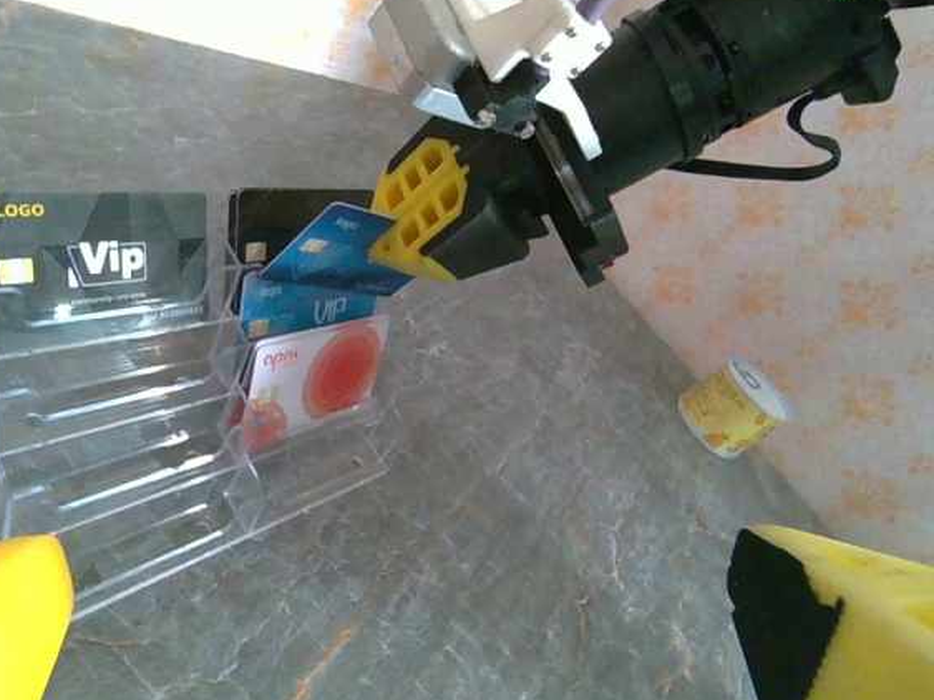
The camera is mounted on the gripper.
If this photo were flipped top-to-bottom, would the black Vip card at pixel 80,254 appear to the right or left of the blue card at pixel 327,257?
left
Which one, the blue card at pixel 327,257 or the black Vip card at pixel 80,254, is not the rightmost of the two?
the black Vip card
